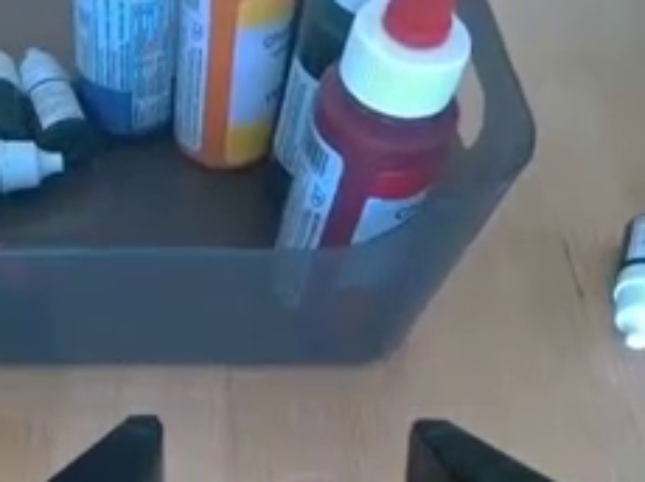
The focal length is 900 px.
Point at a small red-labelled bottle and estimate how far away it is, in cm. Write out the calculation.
Position in the image: (385, 110)
Opposite edges: (328, 73), (454, 111)
Size in pixels = √((454 - 328)² + (111 - 73)²) = 132 px
Real size ≈ 3.1 cm
Distance from the camera = focal length × real size / size in pixels = 900 × 3.1 / 132 = 21.1 cm
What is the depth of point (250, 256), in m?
0.21
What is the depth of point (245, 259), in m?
0.21
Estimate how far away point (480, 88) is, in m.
0.23
